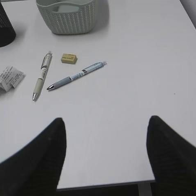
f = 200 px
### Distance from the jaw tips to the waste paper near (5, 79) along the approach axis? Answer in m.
About 0.286 m.

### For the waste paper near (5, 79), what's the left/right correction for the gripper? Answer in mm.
199 mm to the left.

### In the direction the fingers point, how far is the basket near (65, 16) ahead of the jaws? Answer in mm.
About 413 mm.

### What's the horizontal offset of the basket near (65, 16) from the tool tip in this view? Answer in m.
0.091 m to the left.

